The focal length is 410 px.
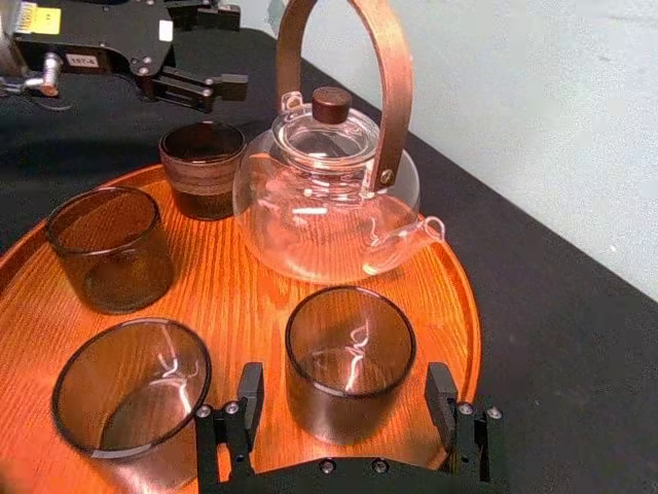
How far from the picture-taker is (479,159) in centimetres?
43.4

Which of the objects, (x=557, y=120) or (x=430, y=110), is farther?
(x=430, y=110)

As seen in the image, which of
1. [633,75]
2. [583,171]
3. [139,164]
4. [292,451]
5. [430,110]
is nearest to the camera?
[292,451]

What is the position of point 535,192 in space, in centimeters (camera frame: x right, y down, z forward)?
(19.9, -5.9, 39.3)

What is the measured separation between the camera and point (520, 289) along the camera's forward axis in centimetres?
32.0

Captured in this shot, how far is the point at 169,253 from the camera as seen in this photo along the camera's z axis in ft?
0.952

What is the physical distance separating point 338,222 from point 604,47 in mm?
247

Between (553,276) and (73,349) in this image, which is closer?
(73,349)

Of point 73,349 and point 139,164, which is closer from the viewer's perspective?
point 73,349

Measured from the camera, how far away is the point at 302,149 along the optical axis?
0.268 m

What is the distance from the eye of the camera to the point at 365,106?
1.798 feet

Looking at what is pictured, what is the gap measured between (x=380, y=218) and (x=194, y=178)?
15.3cm

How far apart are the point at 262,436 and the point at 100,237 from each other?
7.36 inches

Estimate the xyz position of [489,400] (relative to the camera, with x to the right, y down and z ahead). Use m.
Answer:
(0.098, 0.092, 0.250)

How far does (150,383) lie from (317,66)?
1.828ft

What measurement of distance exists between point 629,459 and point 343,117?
0.266m

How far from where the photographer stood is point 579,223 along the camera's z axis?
366 millimetres

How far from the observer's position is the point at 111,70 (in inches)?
11.51

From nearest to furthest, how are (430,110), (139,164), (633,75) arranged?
(633,75), (139,164), (430,110)

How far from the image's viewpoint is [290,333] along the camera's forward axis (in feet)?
0.659

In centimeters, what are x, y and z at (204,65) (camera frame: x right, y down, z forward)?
(-19.3, -28.5, 61.0)

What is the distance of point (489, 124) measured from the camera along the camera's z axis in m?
0.410

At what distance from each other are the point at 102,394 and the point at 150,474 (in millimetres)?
59
